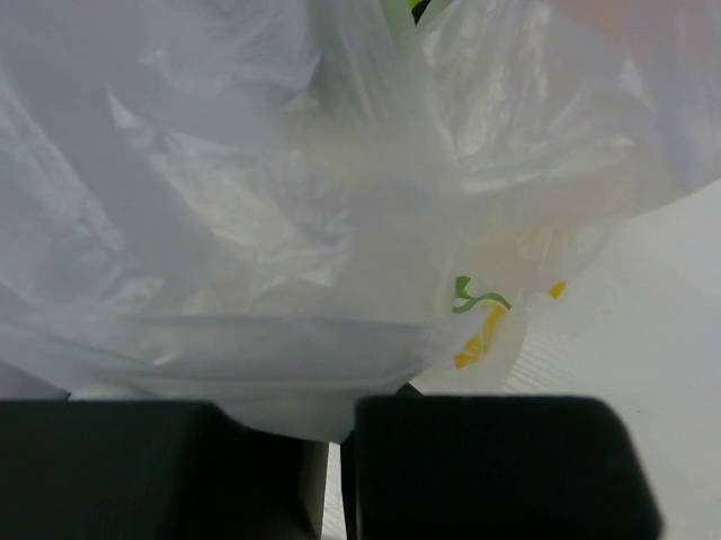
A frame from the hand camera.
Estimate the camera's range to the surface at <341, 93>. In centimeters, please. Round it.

30 cm

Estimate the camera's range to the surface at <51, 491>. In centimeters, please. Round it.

3 cm

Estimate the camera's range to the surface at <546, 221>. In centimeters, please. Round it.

29 cm

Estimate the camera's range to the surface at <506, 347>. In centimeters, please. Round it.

28 cm

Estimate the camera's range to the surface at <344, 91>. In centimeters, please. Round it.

30 cm

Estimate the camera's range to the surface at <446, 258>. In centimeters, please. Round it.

28 cm

